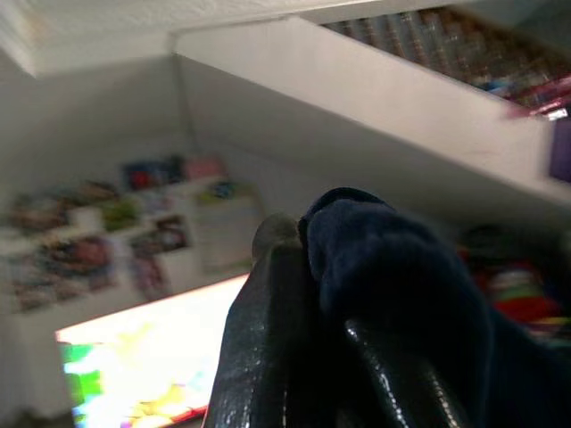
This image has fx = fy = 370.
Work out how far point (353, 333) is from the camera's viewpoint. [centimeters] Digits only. 6.2
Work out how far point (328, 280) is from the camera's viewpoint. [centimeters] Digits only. 6.6
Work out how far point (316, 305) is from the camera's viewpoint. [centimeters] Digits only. 6.7
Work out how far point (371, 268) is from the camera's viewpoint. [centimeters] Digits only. 6.2
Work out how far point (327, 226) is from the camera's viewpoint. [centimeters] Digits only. 7.2
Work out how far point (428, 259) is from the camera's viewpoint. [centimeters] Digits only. 6.2
